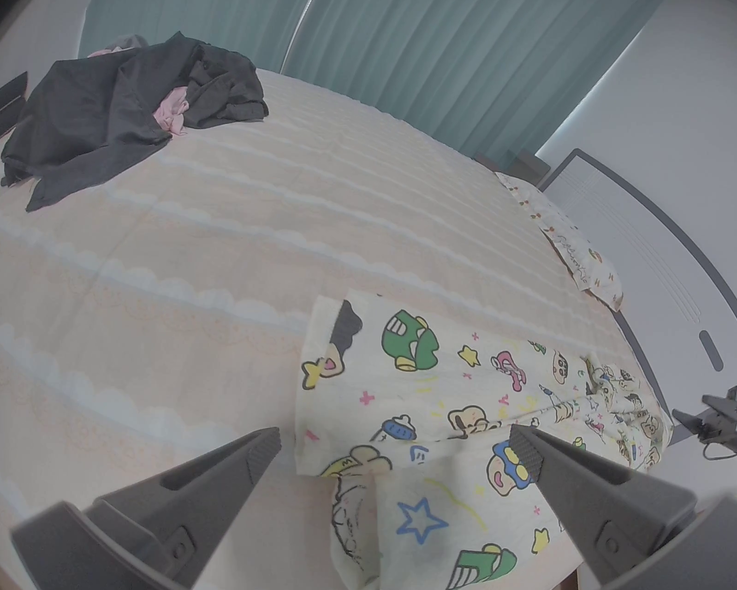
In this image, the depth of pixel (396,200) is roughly 13 inches.
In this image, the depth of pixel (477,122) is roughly 48 inches.
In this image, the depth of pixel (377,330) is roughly 6 inches.
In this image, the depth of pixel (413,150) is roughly 25 inches.
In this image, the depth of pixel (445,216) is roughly 15 inches.
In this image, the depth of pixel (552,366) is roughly 9 inches.
